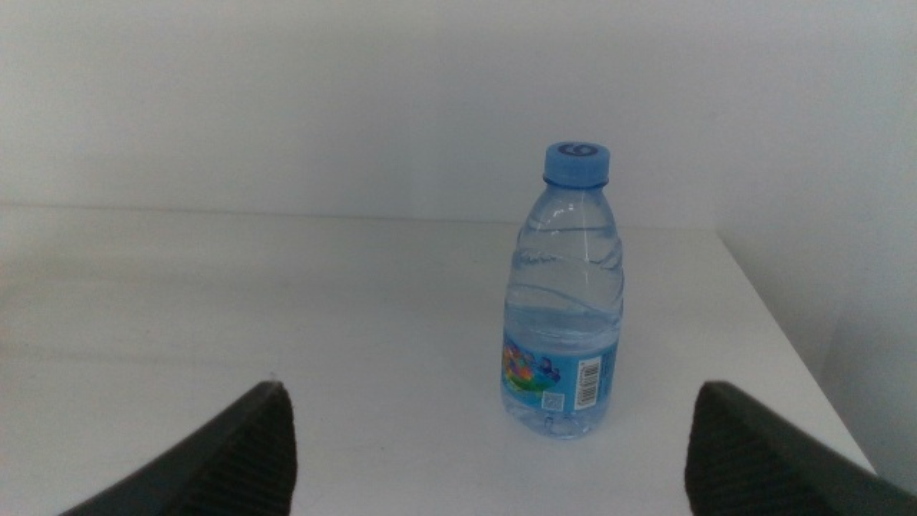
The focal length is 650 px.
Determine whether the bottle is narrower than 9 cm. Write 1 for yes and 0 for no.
1
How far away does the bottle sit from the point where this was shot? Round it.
34 cm.
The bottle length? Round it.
17 cm.
